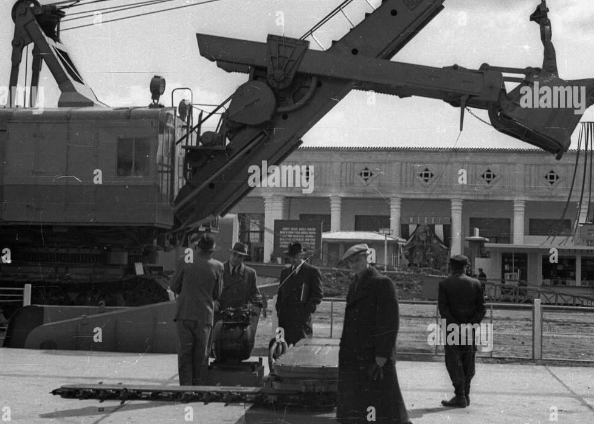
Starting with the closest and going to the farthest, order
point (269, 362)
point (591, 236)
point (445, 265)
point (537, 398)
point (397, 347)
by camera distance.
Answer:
point (269, 362) → point (537, 398) → point (397, 347) → point (591, 236) → point (445, 265)

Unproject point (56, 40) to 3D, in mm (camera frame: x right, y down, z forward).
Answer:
(-4883, -3486, 14662)

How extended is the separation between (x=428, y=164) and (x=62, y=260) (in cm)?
917

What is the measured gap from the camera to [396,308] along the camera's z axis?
5568 mm

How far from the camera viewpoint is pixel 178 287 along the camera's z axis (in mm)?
7470

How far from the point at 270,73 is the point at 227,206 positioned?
9.15 ft

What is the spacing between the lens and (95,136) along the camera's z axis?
1401cm

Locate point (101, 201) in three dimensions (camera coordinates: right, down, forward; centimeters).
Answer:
(-376, -20, 1393)

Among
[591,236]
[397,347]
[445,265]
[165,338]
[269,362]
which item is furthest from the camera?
[445,265]

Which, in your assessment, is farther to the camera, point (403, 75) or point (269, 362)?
point (403, 75)

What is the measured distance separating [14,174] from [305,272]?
8.31 meters

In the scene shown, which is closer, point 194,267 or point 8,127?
point 194,267

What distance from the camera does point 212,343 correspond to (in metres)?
7.90

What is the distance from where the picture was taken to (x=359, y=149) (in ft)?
60.0

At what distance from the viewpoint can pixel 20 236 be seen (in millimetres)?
14998

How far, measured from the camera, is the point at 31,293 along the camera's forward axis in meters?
14.5

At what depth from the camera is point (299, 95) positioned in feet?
41.9

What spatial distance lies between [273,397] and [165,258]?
449 inches

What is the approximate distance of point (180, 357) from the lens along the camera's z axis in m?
7.45

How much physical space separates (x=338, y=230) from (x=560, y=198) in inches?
238

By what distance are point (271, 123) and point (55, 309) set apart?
16.3ft

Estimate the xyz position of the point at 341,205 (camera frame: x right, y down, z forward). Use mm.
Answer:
(1272, -172, 20642)

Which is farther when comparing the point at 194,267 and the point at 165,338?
the point at 165,338
